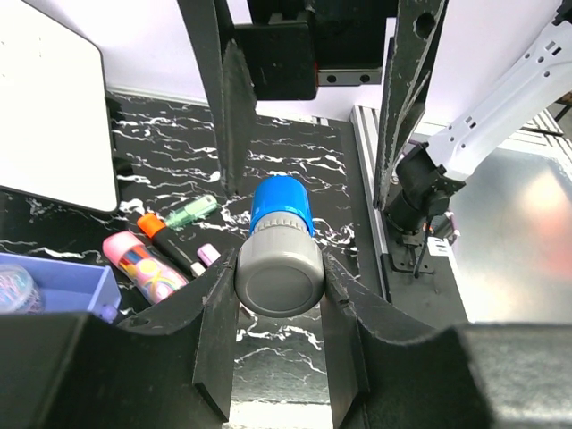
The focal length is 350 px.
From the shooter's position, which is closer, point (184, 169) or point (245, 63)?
point (245, 63)

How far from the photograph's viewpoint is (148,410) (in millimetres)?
52

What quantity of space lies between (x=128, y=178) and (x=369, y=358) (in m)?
0.554

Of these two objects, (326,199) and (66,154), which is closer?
(66,154)

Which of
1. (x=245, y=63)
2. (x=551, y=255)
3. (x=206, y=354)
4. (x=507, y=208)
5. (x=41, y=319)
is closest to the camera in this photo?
(x=41, y=319)

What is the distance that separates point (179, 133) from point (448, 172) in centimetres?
44.7

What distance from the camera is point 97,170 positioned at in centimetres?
49.1

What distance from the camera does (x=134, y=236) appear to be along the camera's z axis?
453 millimetres

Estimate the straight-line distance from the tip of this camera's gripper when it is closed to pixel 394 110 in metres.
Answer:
0.084

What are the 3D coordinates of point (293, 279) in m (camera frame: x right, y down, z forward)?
(0.002, 0.021, 0.120)

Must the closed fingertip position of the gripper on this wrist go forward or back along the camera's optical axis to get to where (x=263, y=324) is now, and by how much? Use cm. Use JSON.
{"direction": "forward", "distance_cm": 30.3}

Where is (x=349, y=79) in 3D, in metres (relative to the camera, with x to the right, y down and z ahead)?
(0.037, -0.083, 0.208)

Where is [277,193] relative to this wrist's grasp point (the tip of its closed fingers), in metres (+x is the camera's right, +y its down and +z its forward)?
(-0.002, -0.030, 0.008)

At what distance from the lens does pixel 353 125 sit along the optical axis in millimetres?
760

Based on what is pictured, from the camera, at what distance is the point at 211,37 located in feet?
0.528

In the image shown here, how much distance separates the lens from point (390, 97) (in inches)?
6.06

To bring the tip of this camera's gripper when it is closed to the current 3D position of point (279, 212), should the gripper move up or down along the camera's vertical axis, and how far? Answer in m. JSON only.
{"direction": "up", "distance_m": 0.022}

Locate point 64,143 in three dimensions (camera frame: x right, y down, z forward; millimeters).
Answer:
(-305, -102, 472)

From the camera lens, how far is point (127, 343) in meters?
0.043

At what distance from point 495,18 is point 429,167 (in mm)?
391

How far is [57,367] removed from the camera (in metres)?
0.032

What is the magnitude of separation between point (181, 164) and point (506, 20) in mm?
651

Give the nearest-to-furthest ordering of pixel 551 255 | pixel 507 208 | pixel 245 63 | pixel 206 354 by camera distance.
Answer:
1. pixel 206 354
2. pixel 245 63
3. pixel 551 255
4. pixel 507 208

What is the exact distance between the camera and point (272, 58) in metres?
0.196

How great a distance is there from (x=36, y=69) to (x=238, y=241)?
15.50 inches

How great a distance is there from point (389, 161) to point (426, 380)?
12.7 cm

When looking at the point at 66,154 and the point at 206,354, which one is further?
the point at 66,154
